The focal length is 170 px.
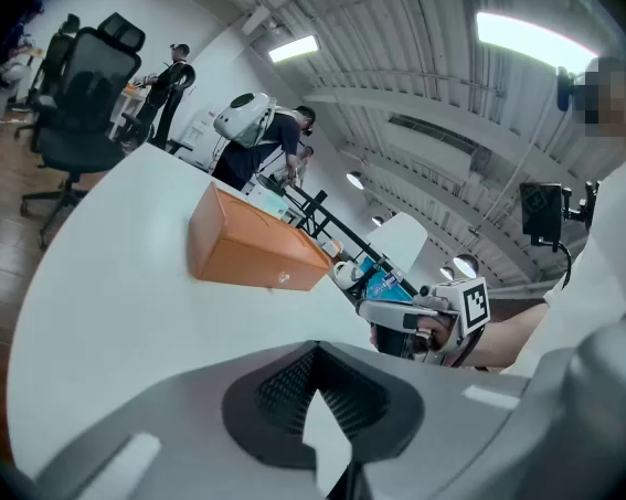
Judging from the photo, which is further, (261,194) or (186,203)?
(261,194)

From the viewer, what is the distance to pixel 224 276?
8.02 inches

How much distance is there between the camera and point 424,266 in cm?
421.9

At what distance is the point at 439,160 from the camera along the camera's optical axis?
2075 mm

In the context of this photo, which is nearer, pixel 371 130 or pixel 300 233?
pixel 300 233

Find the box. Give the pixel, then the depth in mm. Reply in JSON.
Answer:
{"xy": [253, 250], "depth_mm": 210}

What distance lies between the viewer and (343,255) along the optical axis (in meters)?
1.066

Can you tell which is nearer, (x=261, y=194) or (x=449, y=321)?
(x=449, y=321)

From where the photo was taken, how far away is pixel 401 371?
0.058 meters

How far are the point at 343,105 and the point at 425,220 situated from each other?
3517 millimetres

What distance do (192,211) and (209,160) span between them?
3722 millimetres

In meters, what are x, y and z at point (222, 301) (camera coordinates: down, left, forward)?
(0.063, 0.112, 0.185)

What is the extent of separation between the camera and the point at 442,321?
167 mm

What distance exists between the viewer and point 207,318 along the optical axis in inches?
5.98

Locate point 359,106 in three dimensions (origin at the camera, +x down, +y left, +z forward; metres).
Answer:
(-2.816, -0.881, 2.640)

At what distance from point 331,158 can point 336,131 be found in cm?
72.2

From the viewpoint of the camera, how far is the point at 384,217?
4568mm

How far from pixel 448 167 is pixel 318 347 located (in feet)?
10.422
